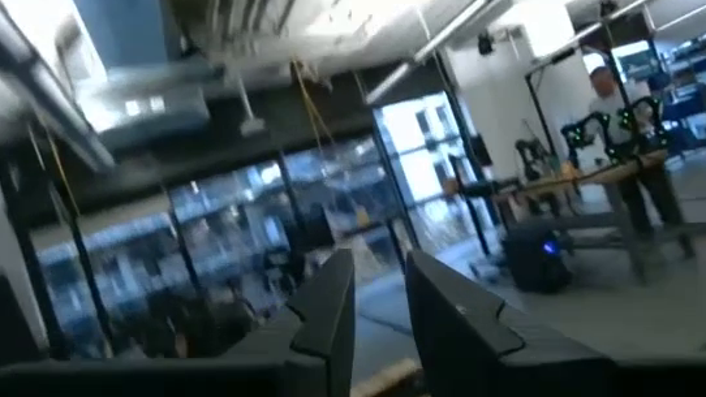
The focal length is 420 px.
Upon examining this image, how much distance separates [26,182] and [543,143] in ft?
15.854

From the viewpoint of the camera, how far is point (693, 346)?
2175 mm

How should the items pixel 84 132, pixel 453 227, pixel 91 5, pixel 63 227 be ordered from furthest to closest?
pixel 453 227, pixel 63 227, pixel 84 132, pixel 91 5

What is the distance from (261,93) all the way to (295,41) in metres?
0.936

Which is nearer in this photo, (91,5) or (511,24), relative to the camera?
(91,5)

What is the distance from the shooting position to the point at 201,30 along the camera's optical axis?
130.86 inches

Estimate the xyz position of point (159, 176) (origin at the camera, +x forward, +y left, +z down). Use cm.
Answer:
(423.1, 194.7, -22.2)

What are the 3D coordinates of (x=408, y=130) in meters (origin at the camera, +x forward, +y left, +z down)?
(4.942, -0.644, -0.789)

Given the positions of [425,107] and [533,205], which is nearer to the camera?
[533,205]

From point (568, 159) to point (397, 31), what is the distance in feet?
6.688

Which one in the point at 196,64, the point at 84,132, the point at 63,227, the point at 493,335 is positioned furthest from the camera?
the point at 63,227

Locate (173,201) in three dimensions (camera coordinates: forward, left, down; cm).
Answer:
(424.6, 180.7, 2.7)

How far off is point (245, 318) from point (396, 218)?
4.220m

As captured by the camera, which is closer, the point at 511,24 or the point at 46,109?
the point at 46,109

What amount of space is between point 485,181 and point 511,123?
0.652 m

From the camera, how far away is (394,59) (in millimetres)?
4788

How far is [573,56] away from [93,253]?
4.834m

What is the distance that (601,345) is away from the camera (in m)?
2.495

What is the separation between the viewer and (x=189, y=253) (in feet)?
13.823

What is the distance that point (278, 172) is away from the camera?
14.972 feet

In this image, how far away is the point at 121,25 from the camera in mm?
2850

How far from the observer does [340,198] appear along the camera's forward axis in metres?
4.717

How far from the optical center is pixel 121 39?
2.960 metres
